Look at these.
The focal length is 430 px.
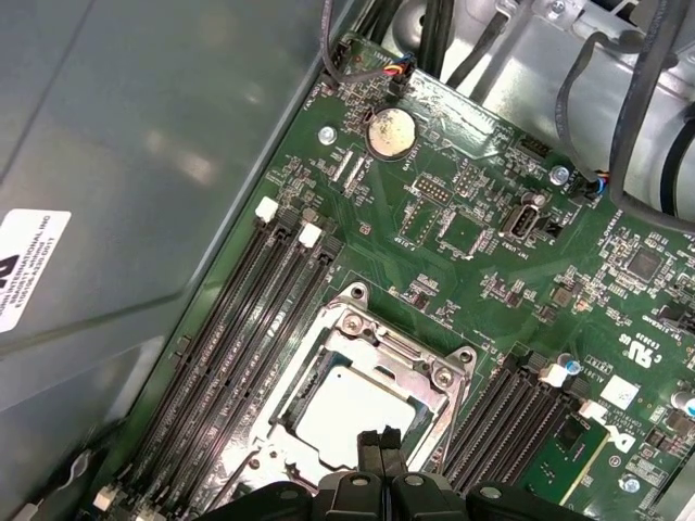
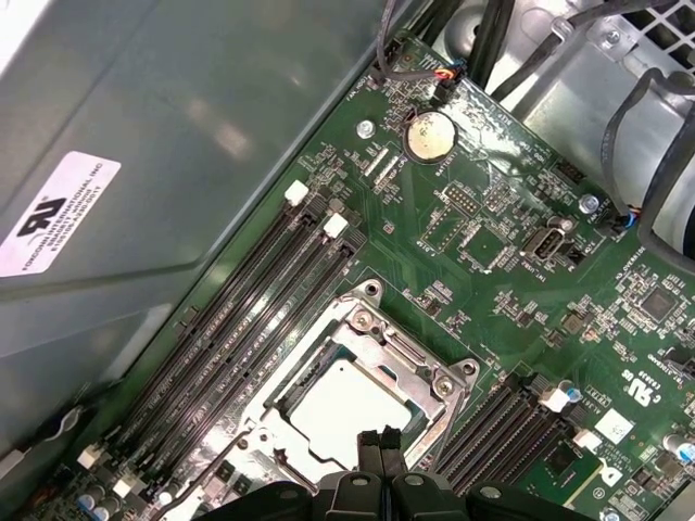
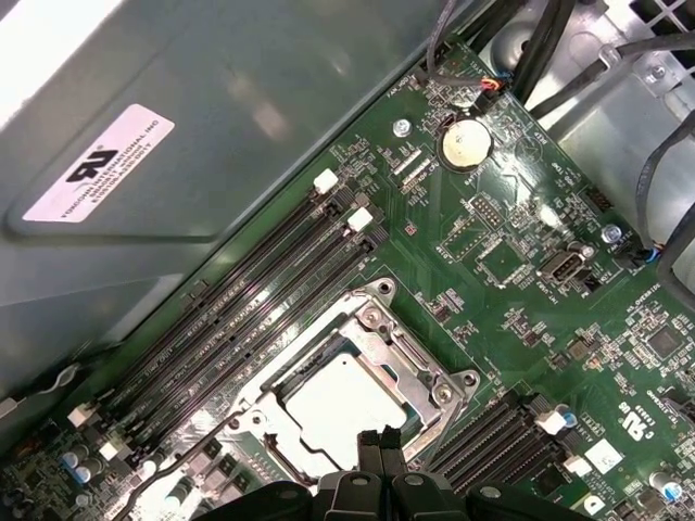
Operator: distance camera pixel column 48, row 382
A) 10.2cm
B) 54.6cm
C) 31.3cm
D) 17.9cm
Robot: D
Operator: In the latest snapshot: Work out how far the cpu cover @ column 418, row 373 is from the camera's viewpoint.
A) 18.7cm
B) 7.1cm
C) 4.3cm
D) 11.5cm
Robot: A
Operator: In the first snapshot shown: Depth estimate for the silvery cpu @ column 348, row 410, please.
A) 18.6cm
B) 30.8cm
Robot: A
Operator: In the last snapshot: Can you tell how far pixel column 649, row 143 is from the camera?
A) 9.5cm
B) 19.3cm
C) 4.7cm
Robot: B
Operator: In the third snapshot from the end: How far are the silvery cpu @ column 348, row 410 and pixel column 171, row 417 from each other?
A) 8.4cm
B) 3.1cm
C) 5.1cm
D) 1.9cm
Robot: A
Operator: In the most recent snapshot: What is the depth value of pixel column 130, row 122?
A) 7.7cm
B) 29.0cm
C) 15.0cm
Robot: A
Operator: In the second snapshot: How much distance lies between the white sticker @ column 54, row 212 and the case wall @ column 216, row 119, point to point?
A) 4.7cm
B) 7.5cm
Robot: A
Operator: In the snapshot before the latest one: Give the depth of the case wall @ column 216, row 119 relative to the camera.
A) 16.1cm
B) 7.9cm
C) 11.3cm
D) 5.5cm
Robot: C
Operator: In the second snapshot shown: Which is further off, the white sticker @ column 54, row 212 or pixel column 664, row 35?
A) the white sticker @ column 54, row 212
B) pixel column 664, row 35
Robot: B
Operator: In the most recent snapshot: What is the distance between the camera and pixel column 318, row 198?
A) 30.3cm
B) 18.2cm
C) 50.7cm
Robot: B
